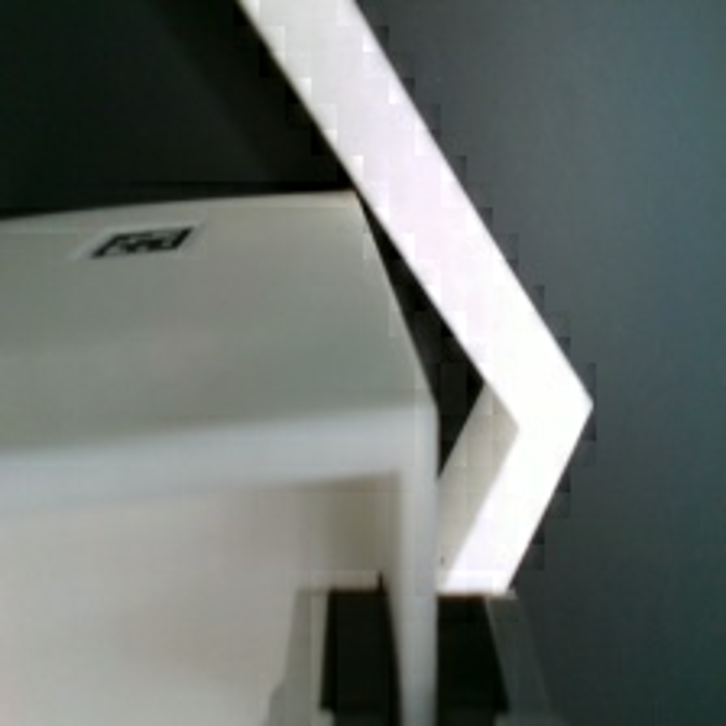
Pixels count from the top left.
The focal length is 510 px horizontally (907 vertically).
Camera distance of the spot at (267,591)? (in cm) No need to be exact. ~14cm
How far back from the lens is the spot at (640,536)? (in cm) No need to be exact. ~23cm
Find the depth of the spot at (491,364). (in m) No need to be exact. ~0.17m
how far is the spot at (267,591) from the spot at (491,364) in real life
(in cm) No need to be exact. ~8cm
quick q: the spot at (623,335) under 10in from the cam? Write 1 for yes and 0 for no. 1
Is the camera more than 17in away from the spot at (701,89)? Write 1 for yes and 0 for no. 0
